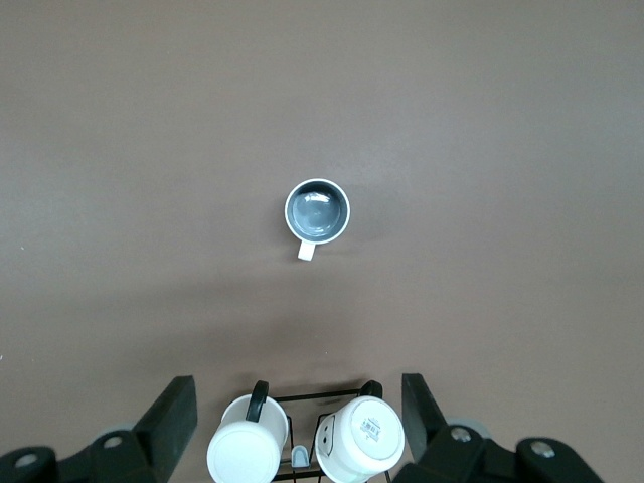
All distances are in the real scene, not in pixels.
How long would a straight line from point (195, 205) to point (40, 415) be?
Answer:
40.7 cm
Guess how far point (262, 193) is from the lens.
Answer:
58.1 cm
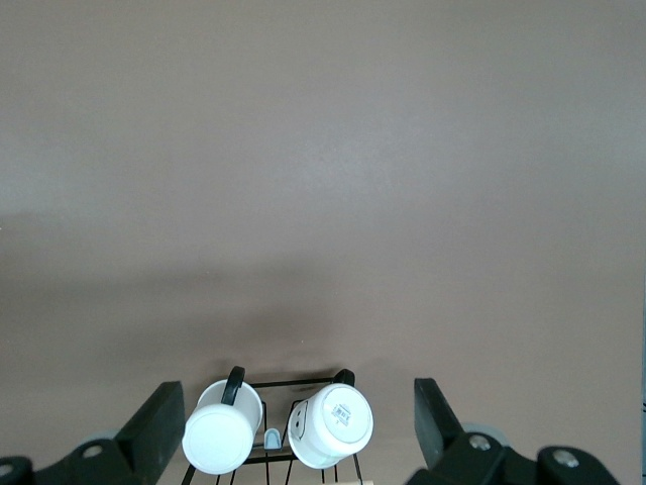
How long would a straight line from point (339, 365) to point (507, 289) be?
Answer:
30.0 cm
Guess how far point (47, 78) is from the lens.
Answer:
55.7 cm
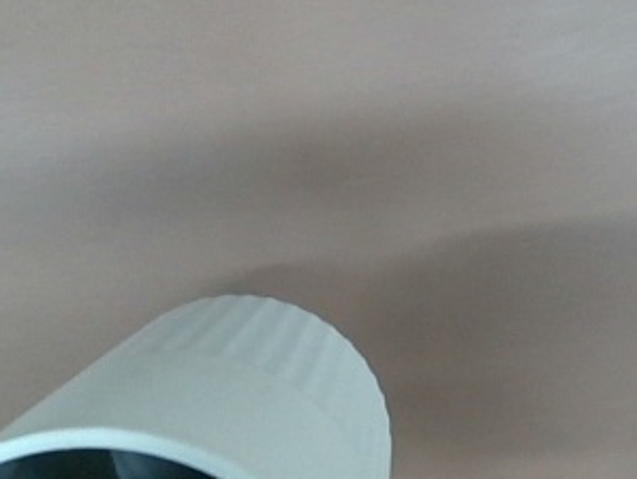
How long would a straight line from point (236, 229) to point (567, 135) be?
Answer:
11.5 cm
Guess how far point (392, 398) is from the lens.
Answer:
28.6 cm
